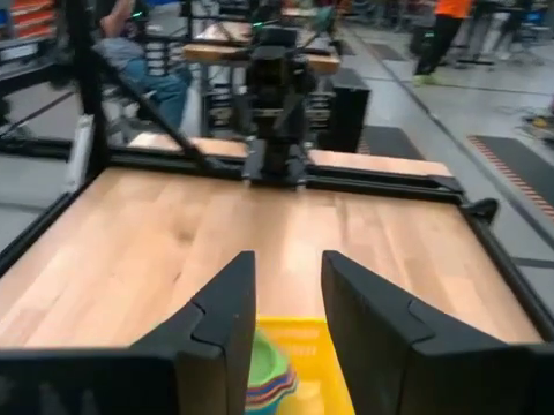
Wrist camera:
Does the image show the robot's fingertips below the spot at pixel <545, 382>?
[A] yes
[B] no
[B]

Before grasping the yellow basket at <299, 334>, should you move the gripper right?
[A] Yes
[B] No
[A]

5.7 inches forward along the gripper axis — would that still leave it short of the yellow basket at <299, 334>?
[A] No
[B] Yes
[B]

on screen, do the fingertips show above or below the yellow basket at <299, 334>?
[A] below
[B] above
[B]

